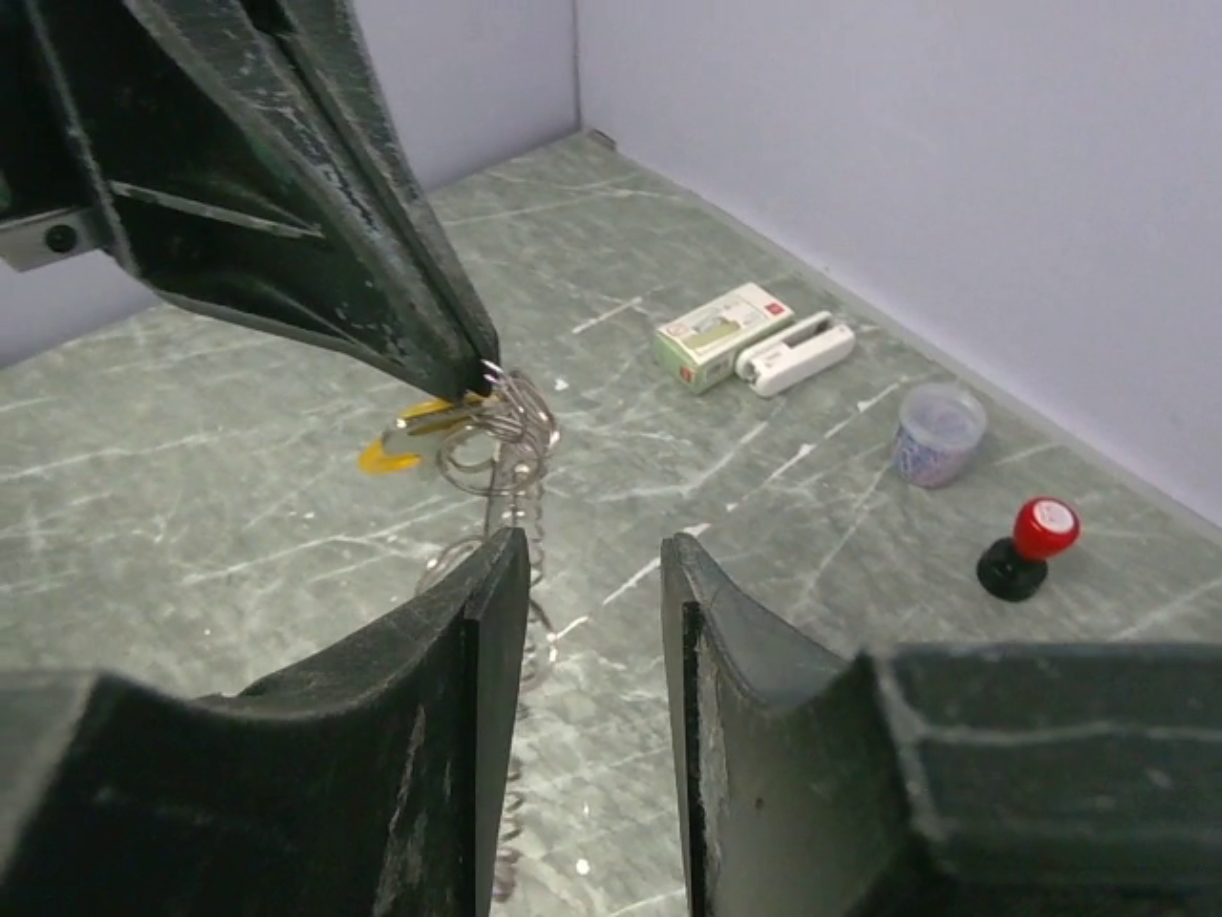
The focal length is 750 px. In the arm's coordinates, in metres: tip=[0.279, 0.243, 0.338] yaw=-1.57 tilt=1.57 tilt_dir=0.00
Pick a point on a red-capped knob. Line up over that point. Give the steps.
Red-capped knob: pixel (1045, 526)
Where the gripper would land: (617, 873)
Error right in the picture ≈ 0.263 m
Error up in the picture ≈ 0.177 m
Picture right, in the arm's axes = (cos(yaw), sin(yaw)) = (cos(-1.57), sin(-1.57)) = (0.001, -1.000)
Picture up, in the arm's axes = (-sin(yaw), cos(yaw)) = (1.000, 0.001)
Move = error right × picture right + error up × picture up = 0.263 × (0.001, -1.000) + 0.177 × (1.000, 0.001) = (0.177, -0.263) m
New position = tip + move = (0.279, 0.243) + (0.177, -0.263) = (0.456, -0.020) m
Distance to move = √(0.177² + (-0.263)²) = 0.317 m
Lined up before moving (within 0.02 m)? 0.317 ≥ 0.02, so no
